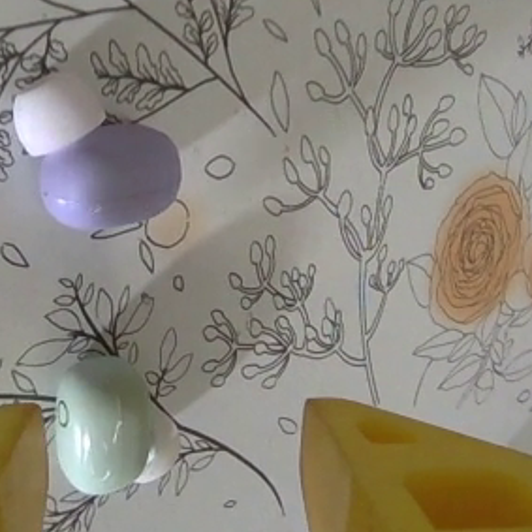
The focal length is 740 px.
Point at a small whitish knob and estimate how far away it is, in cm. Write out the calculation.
Location: (57, 111)
Edge pixels: (16, 137), (91, 90)
Apparent size = √((91 - 16)² + (137 - 90)²) = 89 px
Physical size ≈ 1.2 cm
Distance = focal length × physical size / apparent size = 740 × 1.2 / 89 = 10.0 cm
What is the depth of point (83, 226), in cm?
10.7
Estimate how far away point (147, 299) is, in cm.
12.7
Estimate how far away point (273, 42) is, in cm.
13.1
